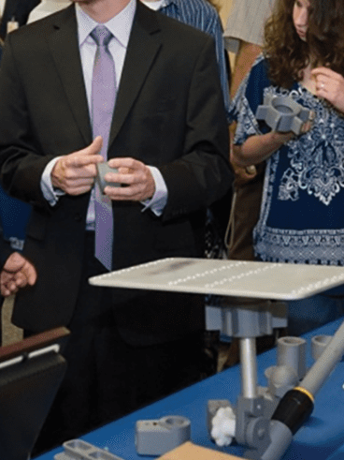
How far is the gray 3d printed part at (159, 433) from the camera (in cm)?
131.5
